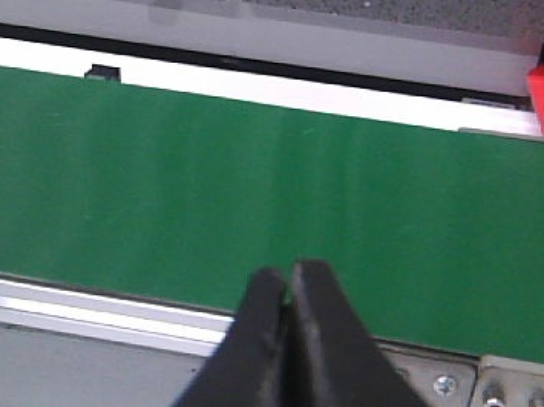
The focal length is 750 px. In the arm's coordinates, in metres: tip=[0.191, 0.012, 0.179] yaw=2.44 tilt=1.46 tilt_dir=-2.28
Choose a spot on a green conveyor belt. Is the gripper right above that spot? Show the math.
Green conveyor belt: at (477, 244)
Going straight down, the gripper lands: below the image
Gap right in the image: about 0.078 m
Gap up in the image: about 0.156 m
Image right, in the arm's axes = (cos(yaw), sin(yaw)) = (cos(2.44), sin(2.44)) = (-0.764, 0.645)
Image up, in the arm's axes = (-sin(yaw), cos(yaw)) = (-0.645, -0.764)
Move = gap right * image right + gap up * image up = 0.078 * (-0.764, 0.645) + 0.156 * (-0.645, -0.764) = (-0.160, -0.069) m
Goal = tip + move = (0.191, 0.012) + (-0.160, -0.069) = (0.031, -0.057) m
Distance to move = sqrt((-0.160)^2 + (-0.069)^2) = 0.174 m
Lined up (within 0.02 m)? 0.174 >= 0.02, so no
